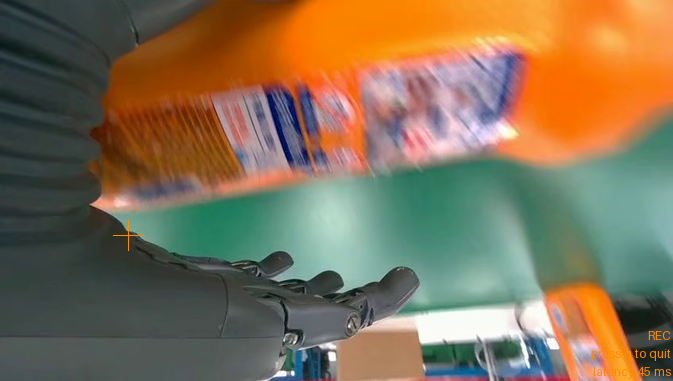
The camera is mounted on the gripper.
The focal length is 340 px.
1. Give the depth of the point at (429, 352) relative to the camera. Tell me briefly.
It's 188.0 centimetres away.
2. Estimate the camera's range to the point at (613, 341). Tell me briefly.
That's 45.1 centimetres.
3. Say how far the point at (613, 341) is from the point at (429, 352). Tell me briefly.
About 158.7 centimetres.
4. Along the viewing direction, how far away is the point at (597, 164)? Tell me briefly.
Approximately 24.7 centimetres.
